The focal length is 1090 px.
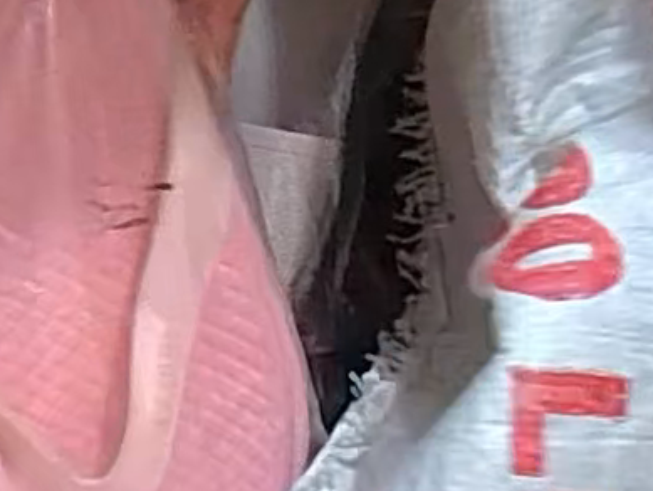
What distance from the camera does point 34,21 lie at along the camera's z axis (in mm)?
309

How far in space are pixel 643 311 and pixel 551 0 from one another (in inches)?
3.65

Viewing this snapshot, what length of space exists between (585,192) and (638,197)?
0.01 metres

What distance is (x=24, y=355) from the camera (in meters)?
0.32

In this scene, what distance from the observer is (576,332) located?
0.29 meters

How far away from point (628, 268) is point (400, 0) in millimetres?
201

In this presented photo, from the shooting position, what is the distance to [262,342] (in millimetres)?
345

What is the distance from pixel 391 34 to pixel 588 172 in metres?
0.17

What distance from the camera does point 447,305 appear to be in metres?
0.42

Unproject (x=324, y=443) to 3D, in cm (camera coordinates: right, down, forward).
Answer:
(-0.2, 6.5, 36.6)

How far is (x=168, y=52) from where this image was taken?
1.046ft

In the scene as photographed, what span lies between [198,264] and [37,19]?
87 mm

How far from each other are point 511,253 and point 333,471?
0.10 metres

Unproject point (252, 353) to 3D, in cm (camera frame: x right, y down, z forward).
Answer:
(-2.4, 3.4, 34.5)

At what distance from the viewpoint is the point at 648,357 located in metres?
0.30

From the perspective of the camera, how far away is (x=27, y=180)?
0.31 meters

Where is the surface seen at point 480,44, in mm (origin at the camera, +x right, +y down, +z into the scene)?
(44, -60, 343)

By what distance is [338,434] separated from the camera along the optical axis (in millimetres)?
368
